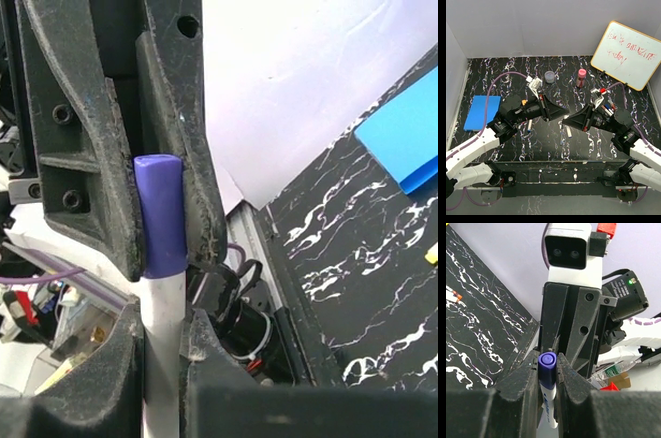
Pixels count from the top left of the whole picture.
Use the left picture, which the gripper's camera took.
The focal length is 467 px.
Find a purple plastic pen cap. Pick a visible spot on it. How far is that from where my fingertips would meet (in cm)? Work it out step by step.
Where the fingertips would meet: at (168, 317), depth: about 14.9 cm
Purple plastic pen cap: at (163, 215), depth: about 11.3 cm
Forward = object depth - fingertip depth = 11.3 - 14.9 = -3.6 cm
Right of the fingertips: about 0.1 cm
Down from the fingertips: about -2.9 cm
Total distance = sqrt(forward^2 + right^2 + down^2) = sqrt((-3.6)^2 + 0.1^2 + (-2.9)^2) = 4.6 cm
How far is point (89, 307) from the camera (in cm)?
101.9
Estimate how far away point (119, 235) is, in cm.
11.7
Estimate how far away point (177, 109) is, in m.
0.128
